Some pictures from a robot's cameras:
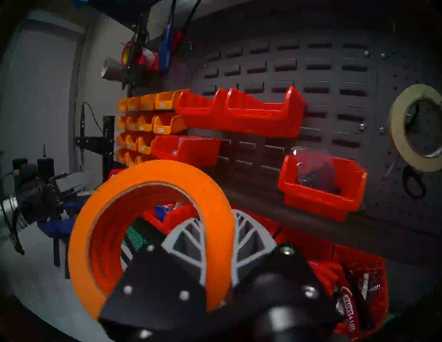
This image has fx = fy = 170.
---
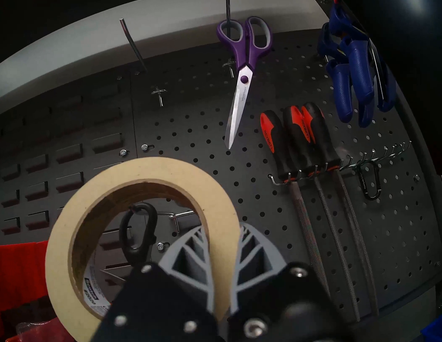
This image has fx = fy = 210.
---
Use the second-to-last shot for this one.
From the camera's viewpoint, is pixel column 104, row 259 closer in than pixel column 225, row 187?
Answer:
Yes
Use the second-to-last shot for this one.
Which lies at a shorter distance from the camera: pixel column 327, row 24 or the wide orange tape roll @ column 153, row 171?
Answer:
The wide orange tape roll @ column 153, row 171
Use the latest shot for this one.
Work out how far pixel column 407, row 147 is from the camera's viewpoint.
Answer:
Roughly 29.9cm
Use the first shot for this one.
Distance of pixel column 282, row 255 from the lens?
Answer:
Roughly 7.3cm
